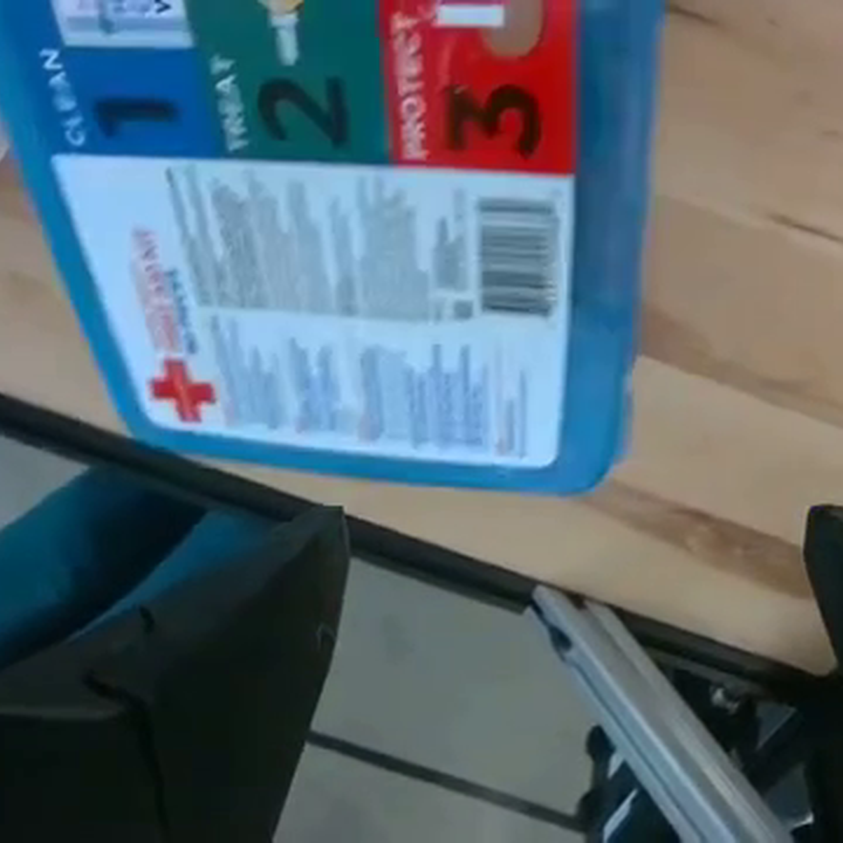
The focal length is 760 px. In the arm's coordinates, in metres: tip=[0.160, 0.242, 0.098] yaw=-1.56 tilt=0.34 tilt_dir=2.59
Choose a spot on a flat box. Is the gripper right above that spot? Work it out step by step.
Flat box: at (331, 223)
Where the gripper would land: (637, 313)
Offset right in the picture ≈ -0.065 m
Offset up in the picture ≈ 0.019 m
Picture right, in the arm's axes = (cos(yaw), sin(yaw)) = (cos(-1.56), sin(-1.56)) = (0.011, -1.000)
Picture up, in the arm's axes = (-sin(yaw), cos(yaw)) = (1.000, 0.011)
Move = offset right · picture right + offset up · picture up = -0.065 · (0.011, -1.000) + 0.019 · (1.000, 0.011) = (0.018, 0.065) m
New position = tip + move = (0.160, 0.242) + (0.018, 0.065) = (0.178, 0.307) m
Length of the move = √(0.018² + 0.065²) = 0.067 m
Lined up (within 0.02 m)? 0.067 ≥ 0.02, so no
